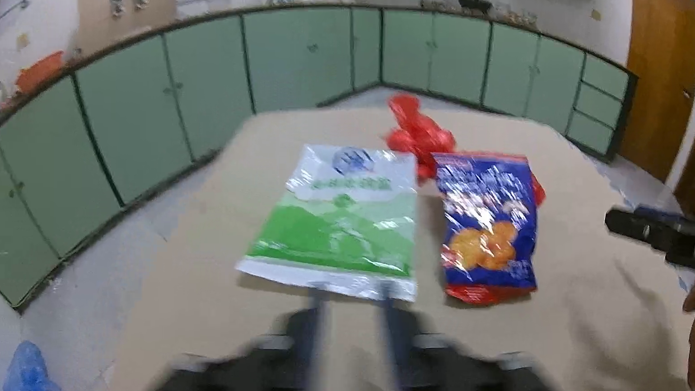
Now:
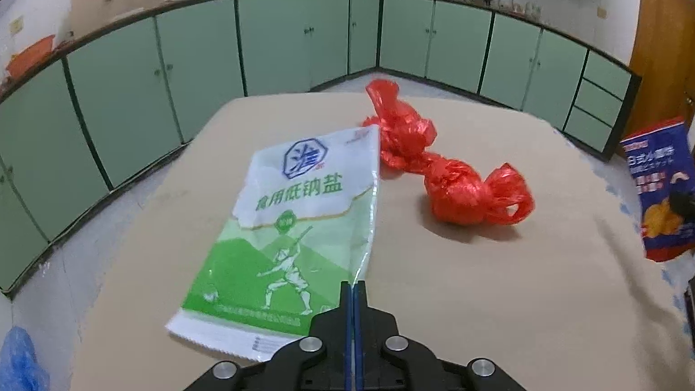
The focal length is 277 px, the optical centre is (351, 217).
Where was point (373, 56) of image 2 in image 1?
[376, 71]
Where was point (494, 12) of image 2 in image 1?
[492, 22]
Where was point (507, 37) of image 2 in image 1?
[506, 46]
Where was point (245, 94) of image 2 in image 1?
[255, 111]
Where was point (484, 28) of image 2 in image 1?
[483, 39]
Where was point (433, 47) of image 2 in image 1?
[435, 60]
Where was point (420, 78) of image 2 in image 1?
[423, 91]
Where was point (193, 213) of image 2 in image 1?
[236, 219]
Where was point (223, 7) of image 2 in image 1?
[229, 26]
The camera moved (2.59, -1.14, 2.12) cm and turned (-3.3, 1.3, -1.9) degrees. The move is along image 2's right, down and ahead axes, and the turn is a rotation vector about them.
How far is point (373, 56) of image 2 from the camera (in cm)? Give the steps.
Same point in image 1: (376, 71)
Lens distortion: too large to triangulate
Depth by eye ~ 208.8 cm
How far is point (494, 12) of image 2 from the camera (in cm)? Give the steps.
Same point in image 1: (492, 22)
Lens distortion: too large to triangulate
Depth by eye ~ 134.5 cm
